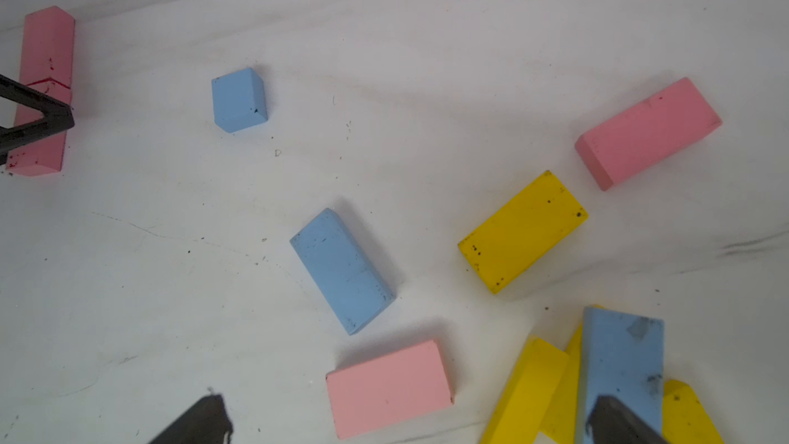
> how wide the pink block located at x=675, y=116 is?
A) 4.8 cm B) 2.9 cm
B)
